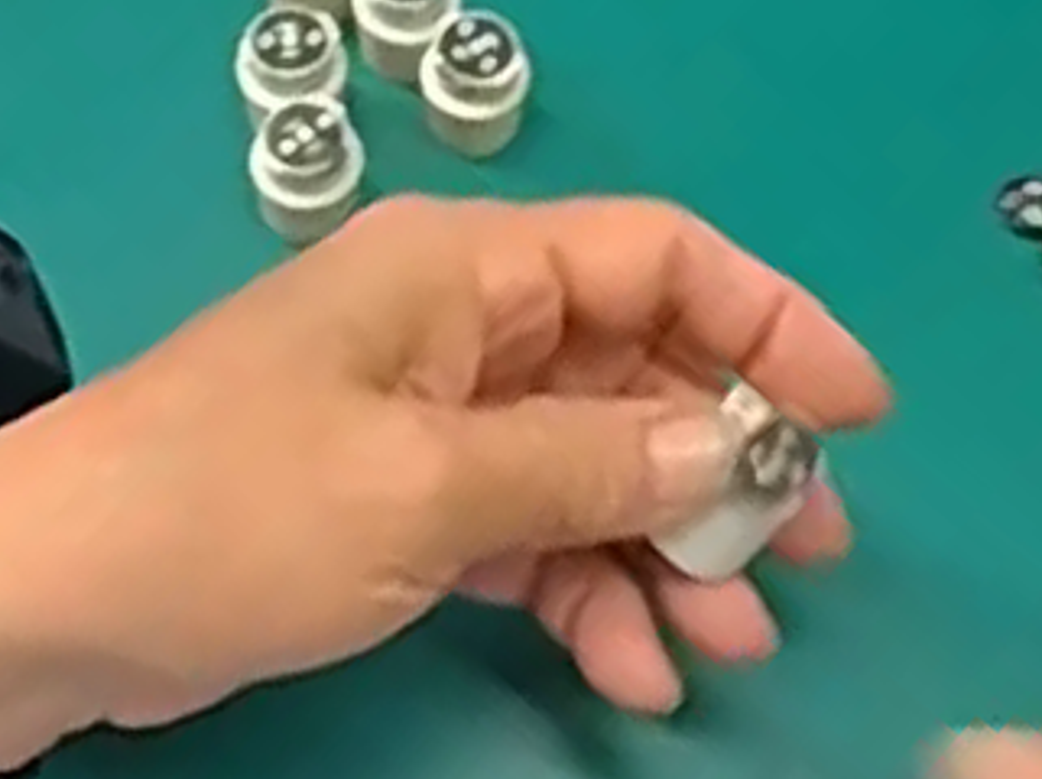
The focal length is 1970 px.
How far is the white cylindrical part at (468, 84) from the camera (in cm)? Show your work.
Opposite edges: (475, 9), (475, 160)
Physical span: about 3.1 cm
Span in the image = 160 - 9 = 151 px
Depth = focal length * physical span / span in the image = 1970 * 3.1 / 151 = 40.4 cm
